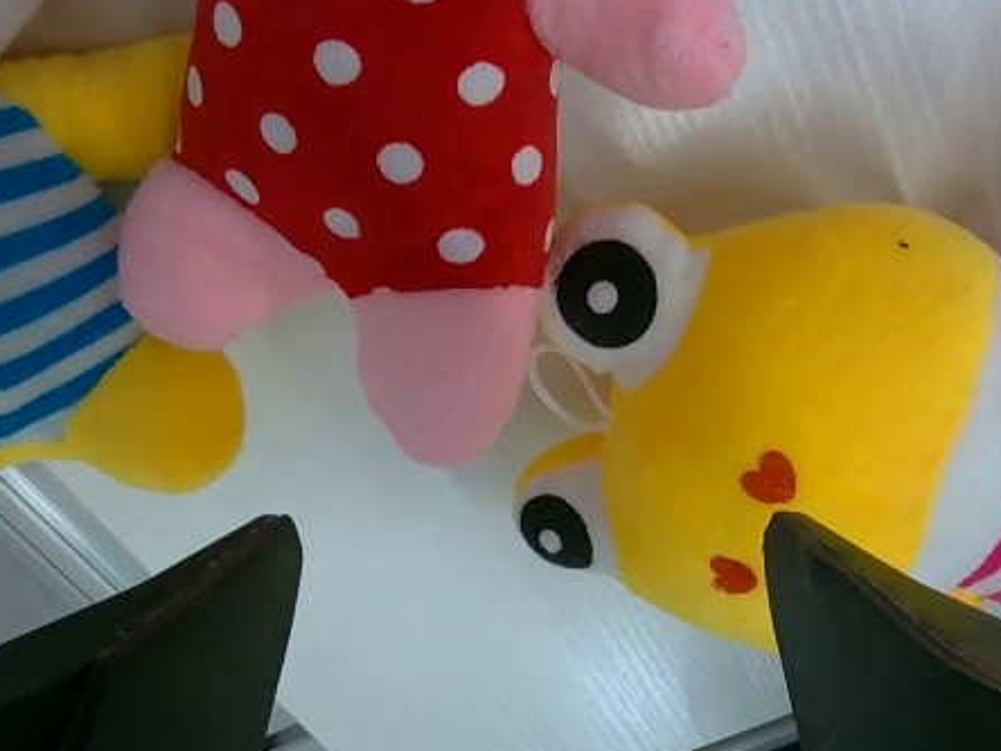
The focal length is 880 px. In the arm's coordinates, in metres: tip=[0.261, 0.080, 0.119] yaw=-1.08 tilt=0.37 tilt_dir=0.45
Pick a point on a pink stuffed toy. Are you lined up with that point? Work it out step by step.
Pink stuffed toy: at (388, 23)
Spot straight below the gripper: (527, 352)
Error right in the picture: about -0.021 m
Error up in the picture: about 0.077 m
Picture right, in the arm's axes = (cos(yaw), sin(yaw)) = (cos(-1.08), sin(-1.08)) = (0.471, -0.882)
Picture up, in the arm's axes = (-sin(yaw), cos(yaw)) = (0.882, 0.471)
Move = error right * picture right + error up * picture up = -0.021 * (0.471, -0.882) + 0.077 * (0.882, 0.471) = (0.058, 0.055) m
Goal = tip + move = (0.261, 0.080) + (0.058, 0.055) = (0.319, 0.135) m
Length of the move = sqrt(0.058^2 + 0.055^2) = 0.080 m
Lined up (within 0.02 m)? 0.080 >= 0.02, so no
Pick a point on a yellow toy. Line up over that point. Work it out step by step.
Yellow toy: at (844, 366)
Spot straight below the gripper: (527, 352)
Error right in the picture: about 0.063 m
Error up in the picture: about 0.014 m
Picture right, in the arm's axes = (cos(yaw), sin(yaw)) = (cos(-1.08), sin(-1.08)) = (0.471, -0.882)
Picture up, in the arm's axes = (-sin(yaw), cos(yaw)) = (0.882, 0.471)
Move = error right * picture right + error up * picture up = 0.063 * (0.471, -0.882) + 0.014 * (0.882, 0.471) = (0.042, -0.049) m
Goal = tip + move = (0.261, 0.080) + (0.042, -0.049) = (0.303, 0.031) m
Length of the move = sqrt(0.042^2 + (-0.049)^2) = 0.065 m
Lined up before moving (within 0.02 m)? 0.065 >= 0.02, so no
